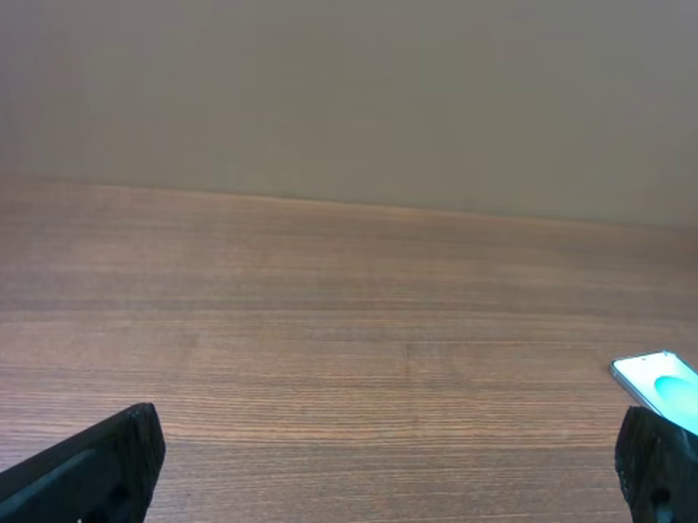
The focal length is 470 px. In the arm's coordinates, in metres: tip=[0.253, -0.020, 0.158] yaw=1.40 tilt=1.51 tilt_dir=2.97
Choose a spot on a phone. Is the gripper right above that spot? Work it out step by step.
Phone: pixel (656, 376)
Where the gripper would land: below the picture
Error right in the picture ≈ 0.232 m
Error up in the picture ≈ 0.222 m
Picture right, in the arm's axes = (cos(yaw), sin(yaw)) = (cos(1.40), sin(1.40)) = (0.170, 0.985)
Picture up, in the arm's axes = (-sin(yaw), cos(yaw)) = (-0.985, 0.170)
Move = error right × picture right + error up × picture up = 0.232 × (0.170, 0.985) + 0.222 × (-0.985, 0.170) = (-0.179, 0.266) m
Target = tip + move = (0.253, -0.020) + (-0.179, 0.266) = (0.074, 0.246) m
Length of the move = √((-0.179)² + 0.266²) = 0.321 m
Lined up (within 0.02 m)? 0.321 ≥ 0.02, so no
